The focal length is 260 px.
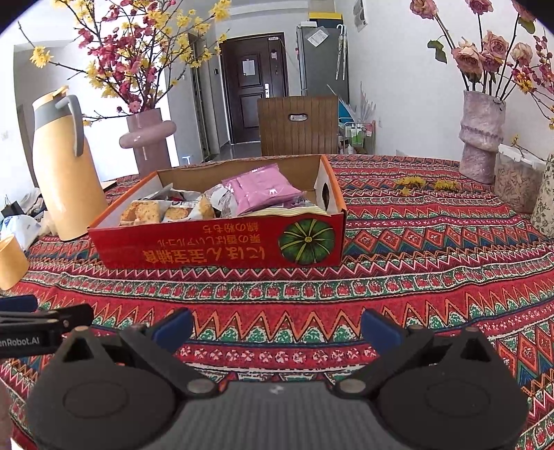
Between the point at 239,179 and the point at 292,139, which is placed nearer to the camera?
the point at 239,179

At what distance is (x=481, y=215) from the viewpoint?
1.191 feet

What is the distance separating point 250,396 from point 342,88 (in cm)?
323.4

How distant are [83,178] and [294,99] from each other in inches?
40.56

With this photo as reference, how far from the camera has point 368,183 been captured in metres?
0.491

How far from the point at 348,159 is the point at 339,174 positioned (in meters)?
0.147

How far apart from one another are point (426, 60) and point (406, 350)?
4.478 feet

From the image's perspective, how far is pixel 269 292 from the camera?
0.262 m

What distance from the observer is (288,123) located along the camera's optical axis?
3.717 ft

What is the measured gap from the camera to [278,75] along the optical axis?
3881 millimetres

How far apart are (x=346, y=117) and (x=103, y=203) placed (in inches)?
89.70

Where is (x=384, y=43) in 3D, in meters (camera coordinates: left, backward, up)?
(-0.727, -1.210, 1.408)

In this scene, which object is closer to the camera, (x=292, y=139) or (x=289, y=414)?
(x=289, y=414)

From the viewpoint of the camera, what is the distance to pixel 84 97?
1.938m

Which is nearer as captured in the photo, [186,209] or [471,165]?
[186,209]

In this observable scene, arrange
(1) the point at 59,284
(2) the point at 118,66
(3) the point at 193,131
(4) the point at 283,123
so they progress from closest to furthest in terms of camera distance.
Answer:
1. (1) the point at 59,284
2. (2) the point at 118,66
3. (4) the point at 283,123
4. (3) the point at 193,131

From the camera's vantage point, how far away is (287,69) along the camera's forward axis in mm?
3797

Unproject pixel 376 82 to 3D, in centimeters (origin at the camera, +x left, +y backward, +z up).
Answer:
(-76.9, -158.9, 131.0)

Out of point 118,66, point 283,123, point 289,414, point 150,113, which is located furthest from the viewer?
point 283,123

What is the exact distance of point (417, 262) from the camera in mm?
278

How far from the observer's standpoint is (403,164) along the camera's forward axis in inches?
23.89

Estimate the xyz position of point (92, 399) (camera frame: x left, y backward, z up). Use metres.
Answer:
(0.042, -0.040, -0.034)

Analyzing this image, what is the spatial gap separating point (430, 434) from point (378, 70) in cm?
212.6
